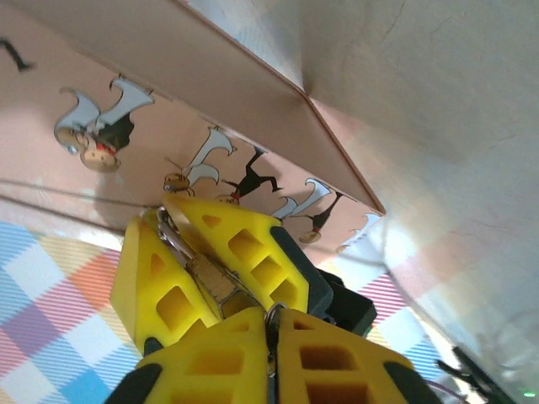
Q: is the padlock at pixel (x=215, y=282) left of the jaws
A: Yes.
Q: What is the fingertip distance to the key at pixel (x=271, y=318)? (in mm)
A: Approximately 13 millimetres.
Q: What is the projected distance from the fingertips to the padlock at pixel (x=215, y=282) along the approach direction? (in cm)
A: Approximately 1 centimetre.
